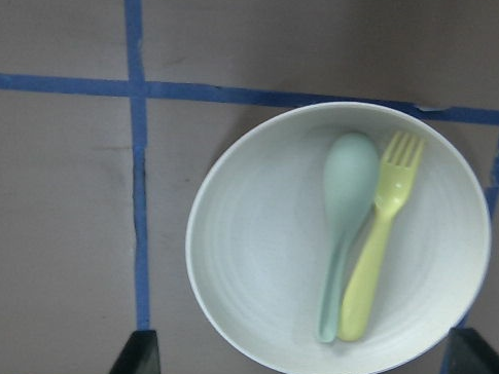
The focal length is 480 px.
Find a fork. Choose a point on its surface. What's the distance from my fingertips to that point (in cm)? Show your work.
Where the fingertips would meet: at (302, 337), depth: about 15.9 cm
Fork: at (401, 156), depth: about 30.5 cm
Forward = object depth - fingertip depth = 30.5 - 15.9 = 14.6 cm
Right of the fingertips: about 7.3 cm
Down from the fingertips: about -8.0 cm
Total distance = sqrt(forward^2 + right^2 + down^2) = sqrt(14.6^2 + 7.3^2 + (-8.0)^2) = 18.2 cm
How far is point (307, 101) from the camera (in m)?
0.303
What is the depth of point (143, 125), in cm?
30.6
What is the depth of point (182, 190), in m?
0.323
